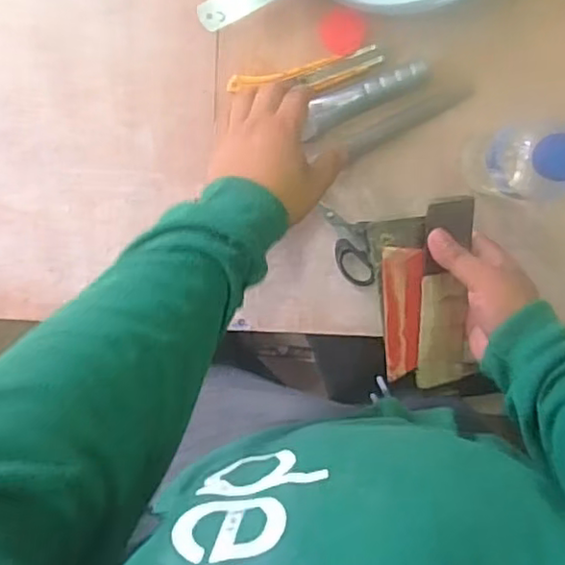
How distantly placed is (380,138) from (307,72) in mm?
93

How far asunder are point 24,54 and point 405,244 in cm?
39.6

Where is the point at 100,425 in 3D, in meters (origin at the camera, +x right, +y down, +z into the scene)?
(-0.089, 0.068, 0.325)

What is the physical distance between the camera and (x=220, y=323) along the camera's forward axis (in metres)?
0.419

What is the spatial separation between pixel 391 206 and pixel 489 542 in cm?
36.2

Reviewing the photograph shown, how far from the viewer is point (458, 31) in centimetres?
54.5

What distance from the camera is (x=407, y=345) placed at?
20.57 inches

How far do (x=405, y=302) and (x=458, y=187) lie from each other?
13.6 cm

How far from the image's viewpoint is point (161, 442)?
37.6 cm

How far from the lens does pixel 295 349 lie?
47.77 inches

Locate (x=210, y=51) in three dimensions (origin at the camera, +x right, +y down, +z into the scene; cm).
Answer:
(-6.8, -22.2, 57.1)

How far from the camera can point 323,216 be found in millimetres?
595

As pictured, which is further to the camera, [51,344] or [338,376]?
[338,376]

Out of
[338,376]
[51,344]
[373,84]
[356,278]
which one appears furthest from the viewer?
[338,376]

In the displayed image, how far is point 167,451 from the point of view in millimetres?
387

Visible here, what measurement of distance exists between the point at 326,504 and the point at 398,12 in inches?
17.02

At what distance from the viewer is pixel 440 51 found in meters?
0.549

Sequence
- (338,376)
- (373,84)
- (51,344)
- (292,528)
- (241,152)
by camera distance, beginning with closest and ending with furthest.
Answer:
(292,528)
(51,344)
(241,152)
(373,84)
(338,376)

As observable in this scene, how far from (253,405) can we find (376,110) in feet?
0.951

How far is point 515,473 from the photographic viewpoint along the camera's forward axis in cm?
35.4

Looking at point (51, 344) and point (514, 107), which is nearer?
point (51, 344)

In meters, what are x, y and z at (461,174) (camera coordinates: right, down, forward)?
(0.169, -0.102, 0.566)

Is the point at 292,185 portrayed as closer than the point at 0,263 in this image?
Yes
